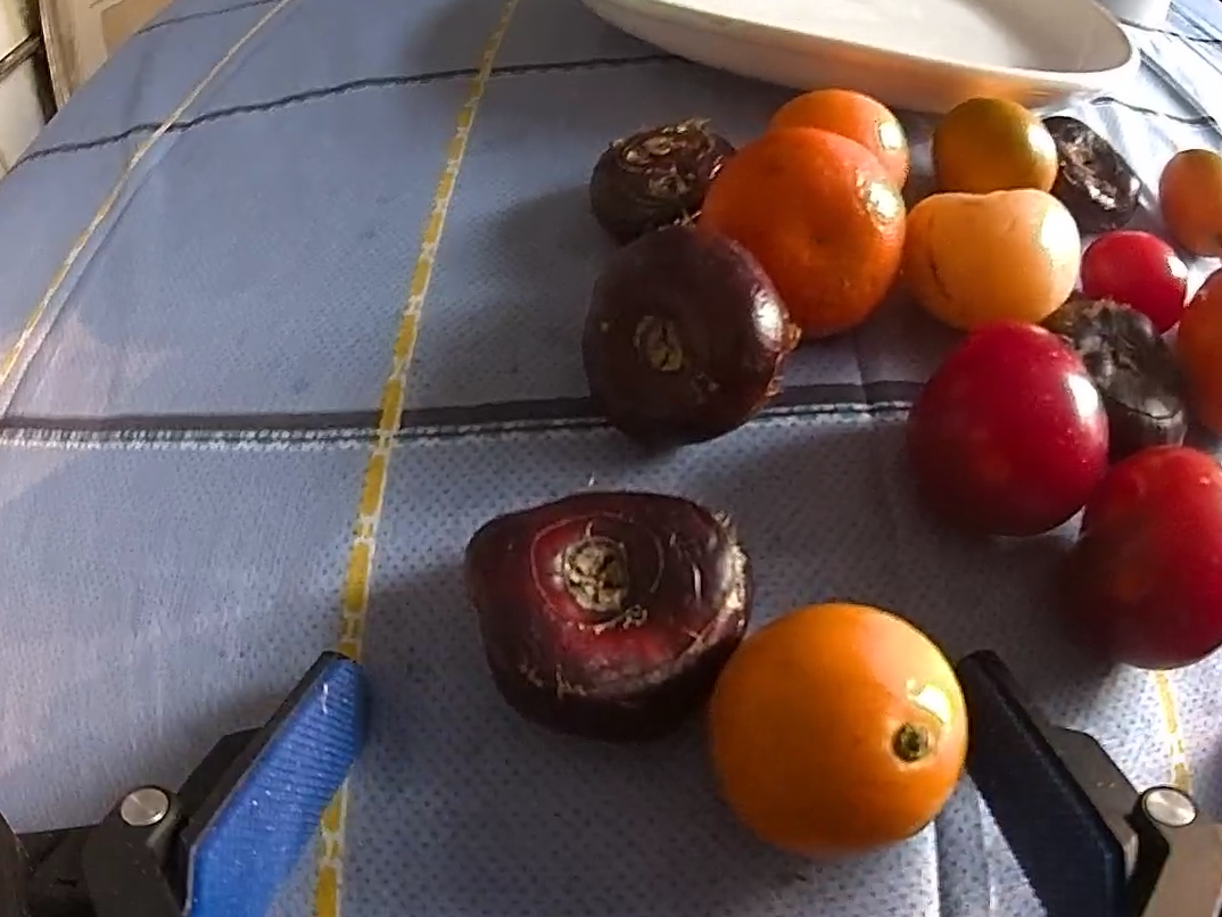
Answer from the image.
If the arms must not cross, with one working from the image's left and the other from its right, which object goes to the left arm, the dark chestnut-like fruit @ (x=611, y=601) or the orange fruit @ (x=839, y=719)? The dark chestnut-like fruit.
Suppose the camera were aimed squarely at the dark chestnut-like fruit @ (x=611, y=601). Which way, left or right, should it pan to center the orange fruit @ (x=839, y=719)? Right.
